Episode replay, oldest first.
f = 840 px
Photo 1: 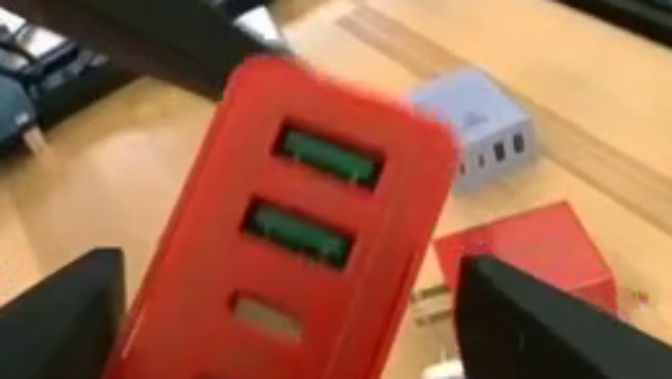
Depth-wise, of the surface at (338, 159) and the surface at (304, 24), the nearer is the surface at (338, 159).
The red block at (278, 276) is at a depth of 0.09 m.
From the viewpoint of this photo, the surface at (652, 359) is 0.08 m away.
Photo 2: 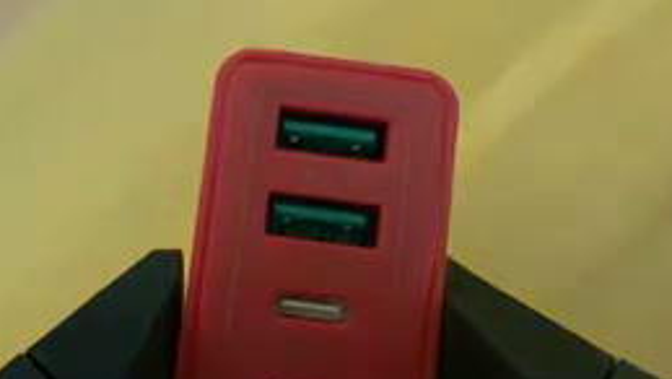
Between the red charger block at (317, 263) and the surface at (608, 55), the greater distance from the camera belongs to the surface at (608, 55).
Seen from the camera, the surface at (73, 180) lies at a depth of 0.19 m.
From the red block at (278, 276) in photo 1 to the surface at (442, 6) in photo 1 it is 0.46 m.
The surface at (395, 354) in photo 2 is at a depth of 0.09 m.
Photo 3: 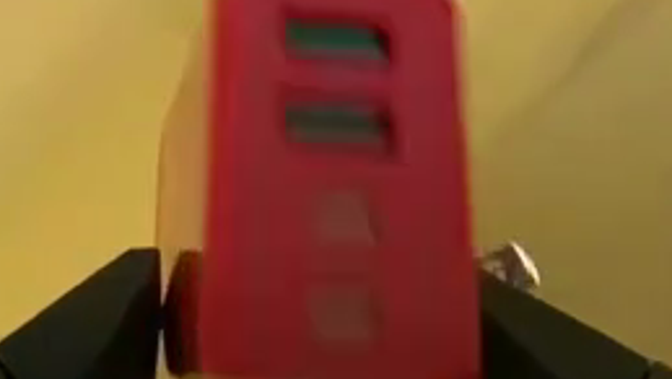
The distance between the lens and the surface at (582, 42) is 0.17 m.
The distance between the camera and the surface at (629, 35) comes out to 0.17 m.
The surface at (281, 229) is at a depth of 0.08 m.
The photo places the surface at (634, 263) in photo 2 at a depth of 0.18 m.
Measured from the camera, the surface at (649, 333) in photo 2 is 0.17 m away.
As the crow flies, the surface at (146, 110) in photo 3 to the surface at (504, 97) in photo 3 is 0.08 m.
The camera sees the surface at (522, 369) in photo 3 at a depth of 0.08 m.
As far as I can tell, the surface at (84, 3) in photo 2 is 0.16 m from the camera.
